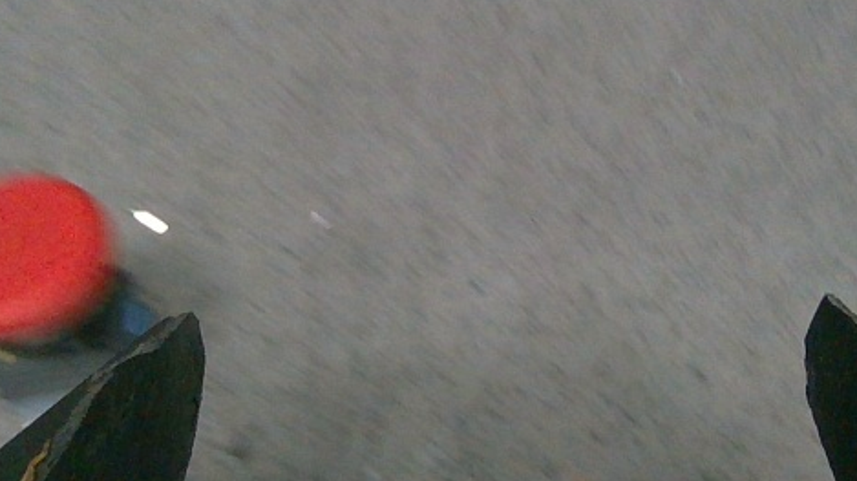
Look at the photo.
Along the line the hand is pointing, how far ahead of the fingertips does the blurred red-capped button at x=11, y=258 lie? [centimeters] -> 4.2cm
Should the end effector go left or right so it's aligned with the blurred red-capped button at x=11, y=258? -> left
